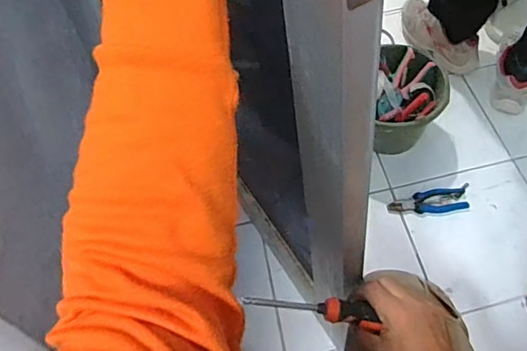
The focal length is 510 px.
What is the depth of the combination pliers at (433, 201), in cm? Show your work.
Edges: (387, 208), (463, 197)
Real size parallel to the image plane ≈ 17.1 cm
Size in the image = √((463 − 387)² + (208 − 197)²) = 77 px
Distance from the camera = focal length × real size / size in the image = 510 × 17.1 / 77 = 113.3 cm
